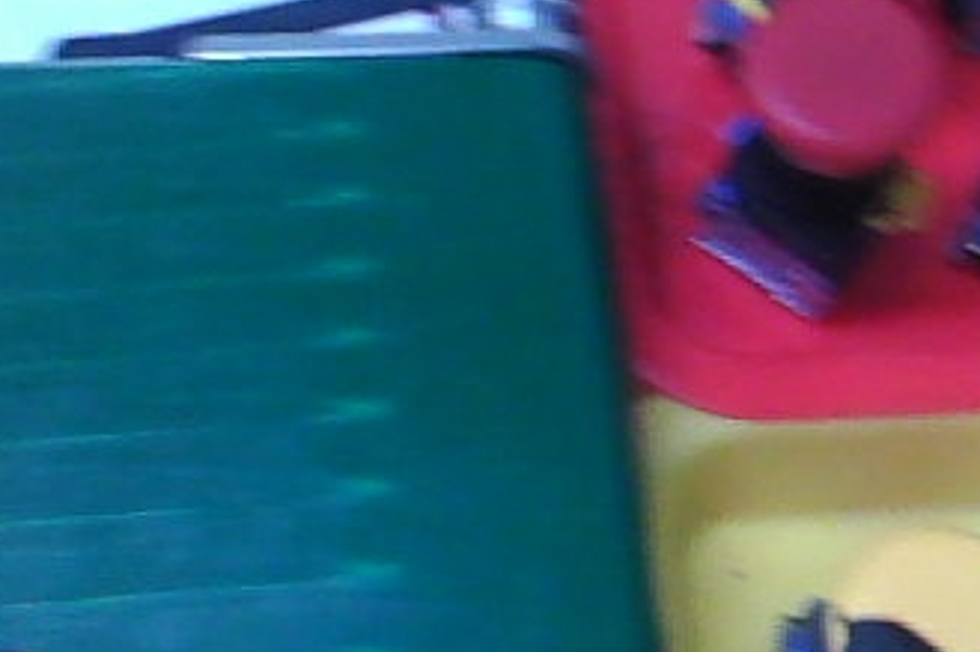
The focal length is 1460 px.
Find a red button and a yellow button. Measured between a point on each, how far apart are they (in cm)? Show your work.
Red button: at (844, 64), depth ≈ 27.6 cm
Yellow button: at (951, 585), depth ≈ 23.9 cm
Difference in the image plane ≈ 9.2 cm
Depth difference = 27.6 − 23.9 = 3.7 cm
Total distance = √(difference in the image plane² + depth difference²) = √(9.2² + 3.7²) = 9.9 cm
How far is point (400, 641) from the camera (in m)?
0.243
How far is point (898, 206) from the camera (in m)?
0.309
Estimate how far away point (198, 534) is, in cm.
25.1
